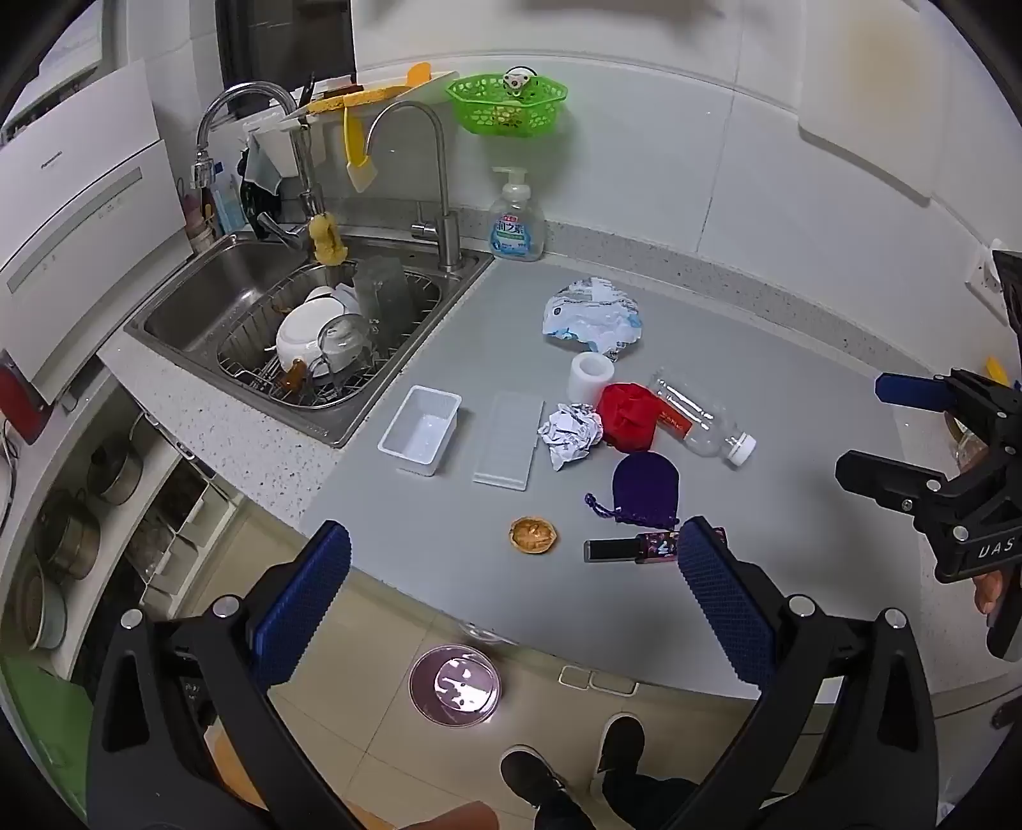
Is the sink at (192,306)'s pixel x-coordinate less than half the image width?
Yes.
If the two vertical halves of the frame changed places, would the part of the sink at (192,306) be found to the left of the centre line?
No.
